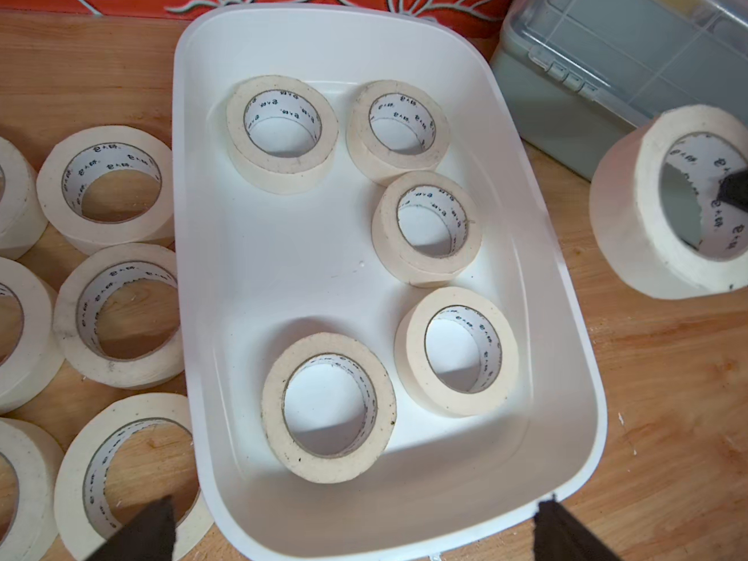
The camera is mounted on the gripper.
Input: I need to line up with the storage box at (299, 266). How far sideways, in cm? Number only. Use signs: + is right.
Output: -5.0
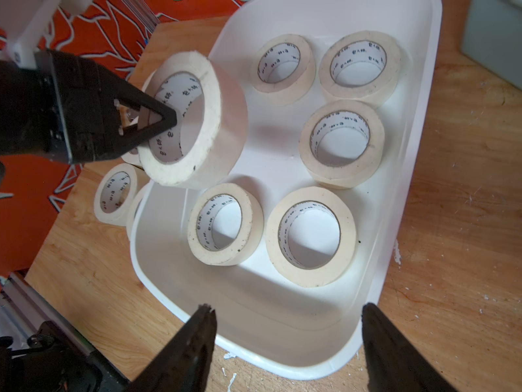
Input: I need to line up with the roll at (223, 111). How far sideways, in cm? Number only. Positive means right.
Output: -5.6
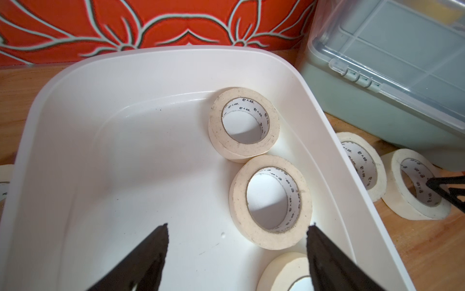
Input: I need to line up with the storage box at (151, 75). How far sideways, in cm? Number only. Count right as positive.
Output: -12.0
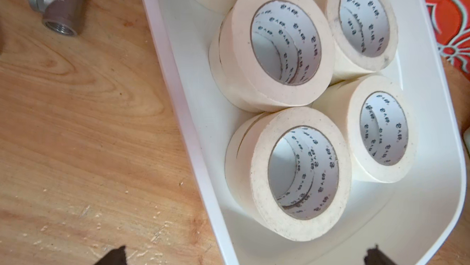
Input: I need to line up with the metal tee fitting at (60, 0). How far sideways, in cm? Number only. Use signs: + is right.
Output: -15.5
